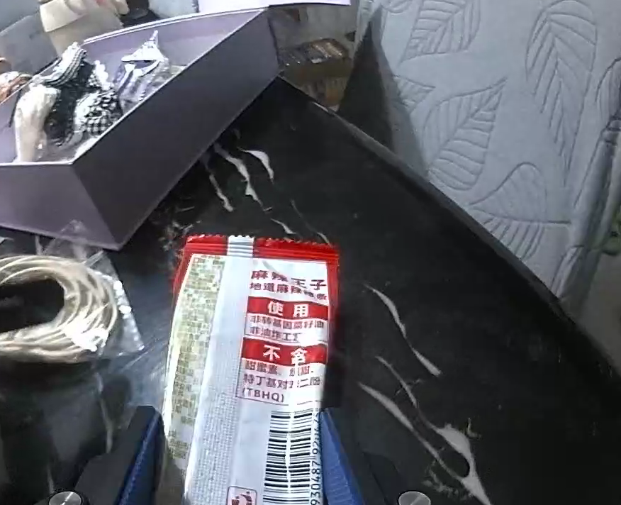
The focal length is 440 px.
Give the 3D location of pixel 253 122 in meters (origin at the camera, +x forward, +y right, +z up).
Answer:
(0.292, -0.037, 0.090)

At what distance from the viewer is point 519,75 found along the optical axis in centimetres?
37.1

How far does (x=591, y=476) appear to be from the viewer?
0.111 metres

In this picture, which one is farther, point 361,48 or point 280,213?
point 361,48

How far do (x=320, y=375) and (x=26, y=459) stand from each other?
129 millimetres

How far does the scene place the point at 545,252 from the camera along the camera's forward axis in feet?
1.271

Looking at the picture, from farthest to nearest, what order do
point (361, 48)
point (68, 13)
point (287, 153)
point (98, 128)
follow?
point (361, 48)
point (68, 13)
point (98, 128)
point (287, 153)

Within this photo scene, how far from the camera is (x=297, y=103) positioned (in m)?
0.302

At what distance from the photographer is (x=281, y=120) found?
288mm

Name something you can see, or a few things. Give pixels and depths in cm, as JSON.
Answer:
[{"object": "grey leaf-pattern chair", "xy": [532, 52], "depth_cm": 35.2}]

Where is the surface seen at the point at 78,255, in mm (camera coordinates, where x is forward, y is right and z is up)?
(221, -130, 0)

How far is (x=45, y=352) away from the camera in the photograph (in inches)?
6.17

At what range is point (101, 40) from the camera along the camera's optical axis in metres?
0.378

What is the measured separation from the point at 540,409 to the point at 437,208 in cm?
10.7

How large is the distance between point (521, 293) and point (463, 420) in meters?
0.063

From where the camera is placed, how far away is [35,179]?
0.198m

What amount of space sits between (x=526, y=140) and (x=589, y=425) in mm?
327

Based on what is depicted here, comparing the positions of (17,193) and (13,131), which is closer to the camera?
(17,193)
